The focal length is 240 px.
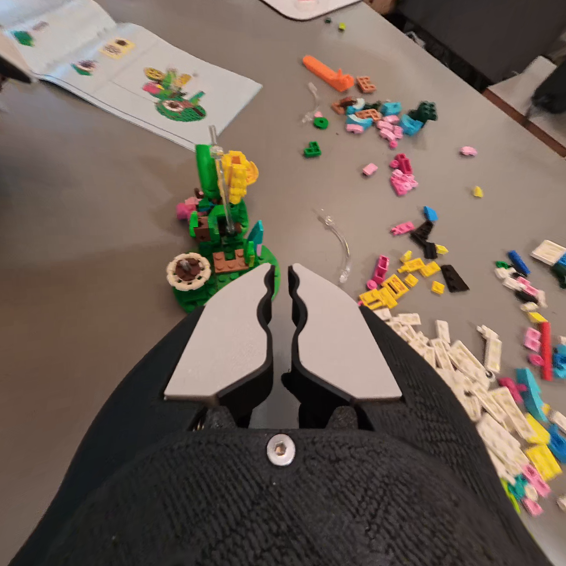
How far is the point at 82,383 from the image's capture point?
0.496 ft

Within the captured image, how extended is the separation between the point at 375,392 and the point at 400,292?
14.4cm

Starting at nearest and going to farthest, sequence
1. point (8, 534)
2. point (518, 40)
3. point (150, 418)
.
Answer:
point (150, 418), point (8, 534), point (518, 40)

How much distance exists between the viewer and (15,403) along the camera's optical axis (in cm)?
14.4

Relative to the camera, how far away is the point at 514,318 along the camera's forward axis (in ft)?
0.646

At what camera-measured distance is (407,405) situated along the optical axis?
62 millimetres

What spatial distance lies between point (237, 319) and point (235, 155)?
114mm

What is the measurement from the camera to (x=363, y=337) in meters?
0.081

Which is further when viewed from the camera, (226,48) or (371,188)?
(226,48)

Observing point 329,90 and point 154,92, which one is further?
point 329,90

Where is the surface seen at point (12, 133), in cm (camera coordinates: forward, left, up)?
(21.6, 24.2, 13.4)

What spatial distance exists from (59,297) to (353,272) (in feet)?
0.713

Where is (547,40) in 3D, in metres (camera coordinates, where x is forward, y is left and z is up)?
(0.322, -0.354, 0.325)

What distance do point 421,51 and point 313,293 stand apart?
444 millimetres

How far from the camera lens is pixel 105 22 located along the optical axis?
283mm

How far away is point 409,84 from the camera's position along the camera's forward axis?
0.306 meters

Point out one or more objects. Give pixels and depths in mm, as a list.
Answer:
- open instruction booklet (135,83): 255 mm

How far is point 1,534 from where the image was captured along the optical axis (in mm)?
123
